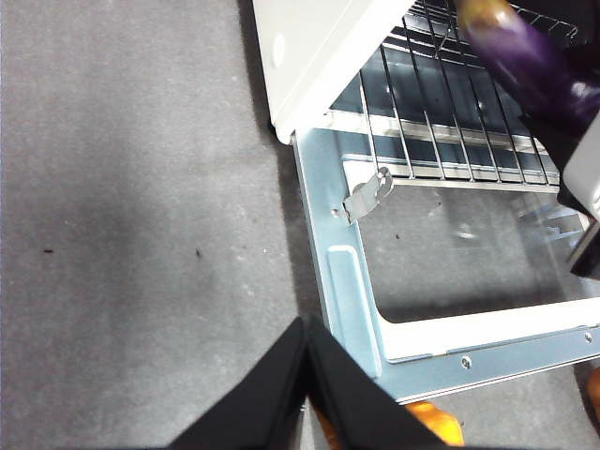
| the table located at (140,188) distance from lens | 0.246 metres |
| spatial distance the spot at pixel (128,85) to the table located at (140,188) | 0.071 metres |
| the spot at pixel (476,411) z distance from camera | 0.290 metres |
| proximity winner the spot at pixel (498,395) vs the spot at pixel (364,295) | The spot at pixel (364,295) |
| spatial distance the spot at pixel (364,295) to the spot at pixel (131,398) | 0.128 metres |
